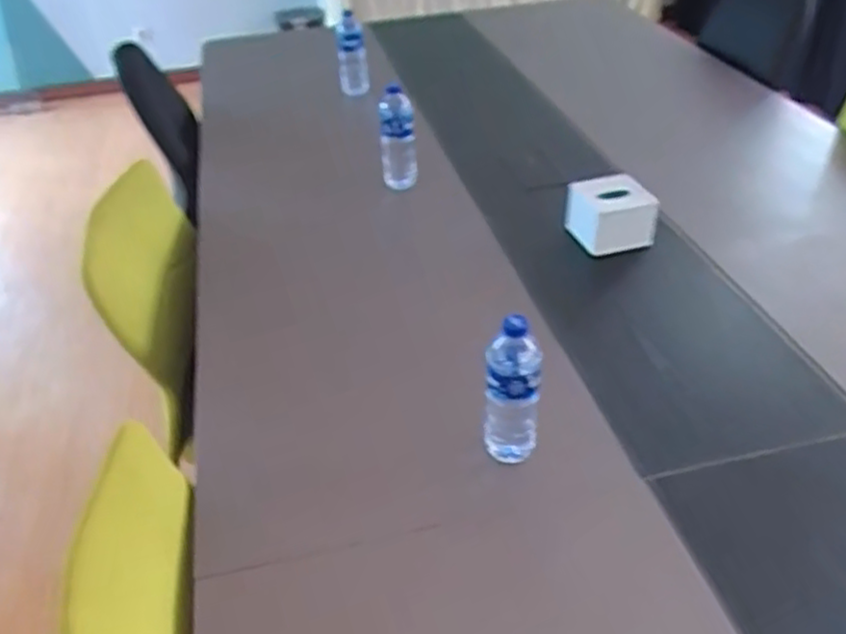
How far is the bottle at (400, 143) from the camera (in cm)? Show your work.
Endpoints: (393, 83), (401, 190)
Actual size: about 22.8 cm
Size in the image = sqrt((401 - 393)^2 + (190 - 83)^2) = 107 px
Focal length: about 730 px
Depth = focal length * actual size / size in the image = 730 * 22.8 / 107 = 155.6 cm
